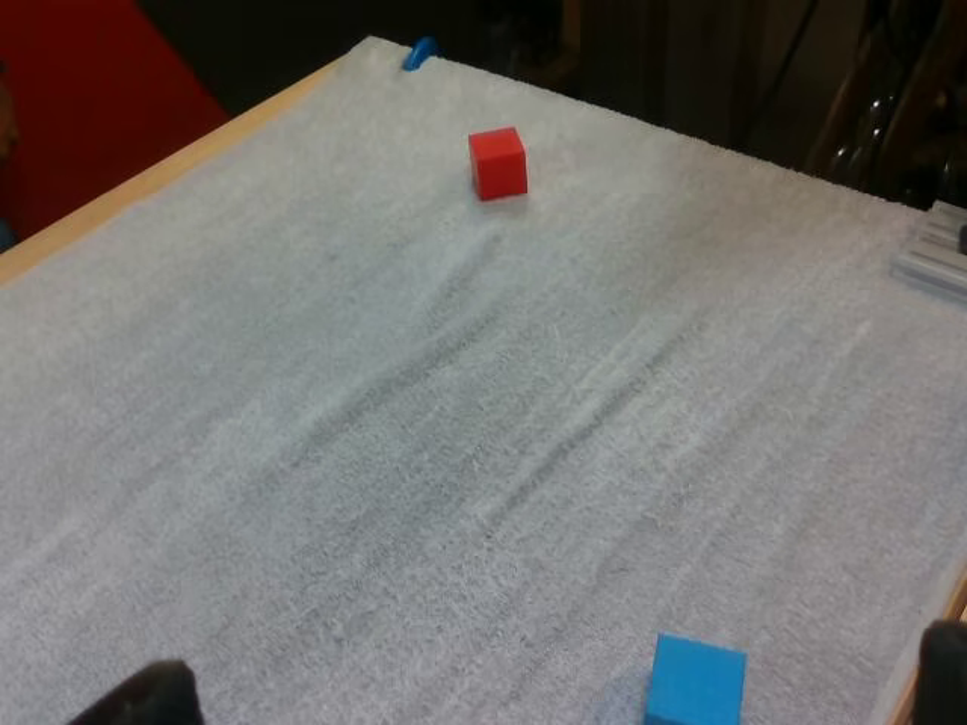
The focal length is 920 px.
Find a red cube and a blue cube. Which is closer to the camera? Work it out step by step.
Red cube: pixel (499, 159), depth ≈ 63.6 cm
Blue cube: pixel (697, 678), depth ≈ 38.7 cm
Comparison: 38.7 < 63.6
Closer: blue cube
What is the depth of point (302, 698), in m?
0.416
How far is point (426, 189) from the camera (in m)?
0.670
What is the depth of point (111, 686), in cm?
43.1
